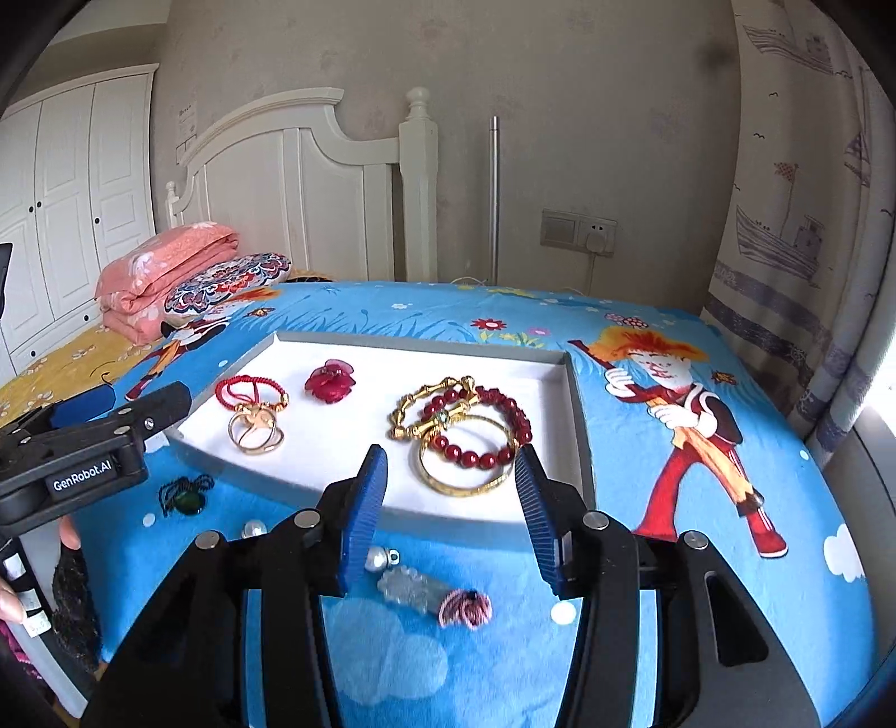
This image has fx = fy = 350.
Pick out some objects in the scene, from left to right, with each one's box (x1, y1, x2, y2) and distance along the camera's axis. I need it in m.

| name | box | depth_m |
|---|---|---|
| white shallow box | [167, 332, 596, 548] | 0.232 |
| dark green pendant | [173, 491, 206, 516] | 0.169 |
| red cord bracelet | [215, 375, 289, 412] | 0.256 |
| gold bangle | [228, 403, 284, 455] | 0.229 |
| red hair claw clip | [304, 359, 356, 404] | 0.265 |
| gold bracelet | [389, 376, 480, 440] | 0.226 |
| gold bangle | [418, 412, 519, 497] | 0.194 |
| red bead bracelet | [423, 386, 532, 470] | 0.232 |

